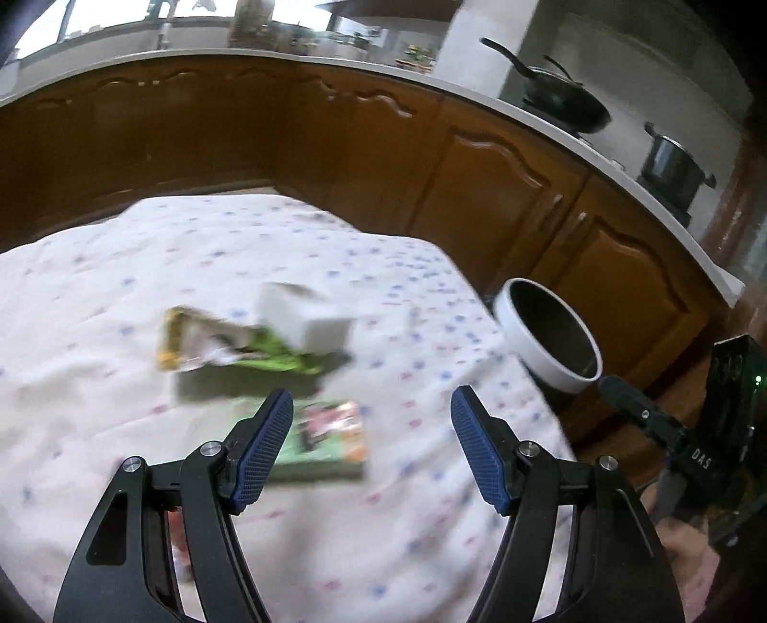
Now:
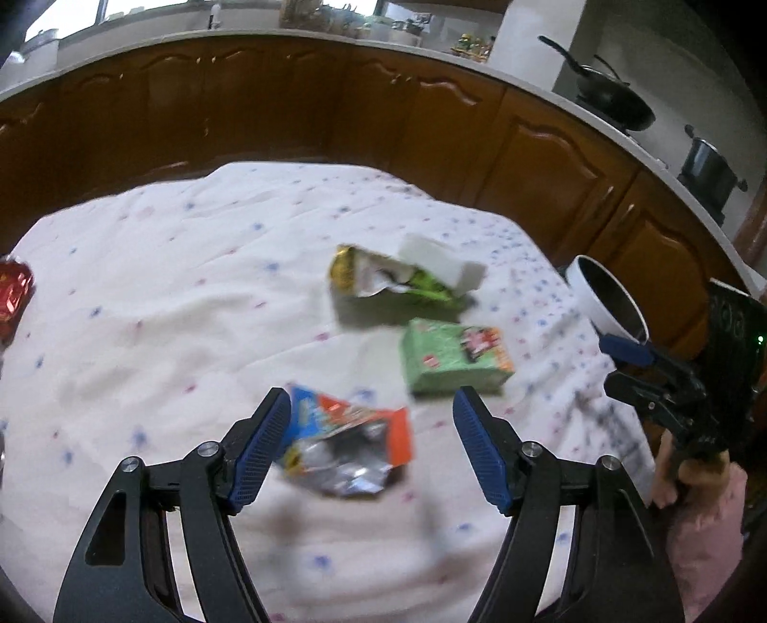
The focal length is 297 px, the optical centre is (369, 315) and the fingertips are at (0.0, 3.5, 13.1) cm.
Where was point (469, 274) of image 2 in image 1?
[321, 334]
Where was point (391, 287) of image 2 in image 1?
[217, 359]
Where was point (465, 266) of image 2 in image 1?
[311, 326]
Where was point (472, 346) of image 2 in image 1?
[314, 427]
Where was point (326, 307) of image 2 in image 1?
[167, 376]
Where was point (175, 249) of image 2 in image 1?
[58, 310]
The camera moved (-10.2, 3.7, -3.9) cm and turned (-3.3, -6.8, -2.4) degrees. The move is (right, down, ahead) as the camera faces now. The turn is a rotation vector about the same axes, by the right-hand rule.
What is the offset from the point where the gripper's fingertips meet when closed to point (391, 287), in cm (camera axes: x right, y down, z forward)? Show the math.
Match in image 1: (217, 359)
Lens distortion: too large to triangulate
Depth by eye ≈ 23.6 cm
Right of the camera = (x - centre x) × depth / focal length = (391 - 369) × 23.6 / 297 = 1.7 cm
Down from the camera = (y - centre y) × depth / focal length = (287 - 315) × 23.6 / 297 = -2.2 cm
Offset = (right, down, depth) - fingertips = (1.7, -2.2, 23.6) - (0.0, 3.5, 13.1) = (1.7, -5.7, 10.5) cm
If I closed now, would that point be between the fingertips? no
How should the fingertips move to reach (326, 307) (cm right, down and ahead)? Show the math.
Match in image 1: (167, 376)
Lens distortion: too large to triangulate
Depth by eye ≈ 25.2 cm
Right of the camera = (x - centre x) × depth / focal length = (326 - 369) × 25.2 / 297 = -3.6 cm
Down from the camera = (y - centre y) × depth / focal length = (307 - 315) × 25.2 / 297 = -0.7 cm
Offset = (right, down, depth) - fingertips = (-3.6, -0.7, 25.2) - (0.0, 3.5, 13.1) = (-3.6, -4.2, 12.1) cm
If I closed now, would that point be between the fingertips? no
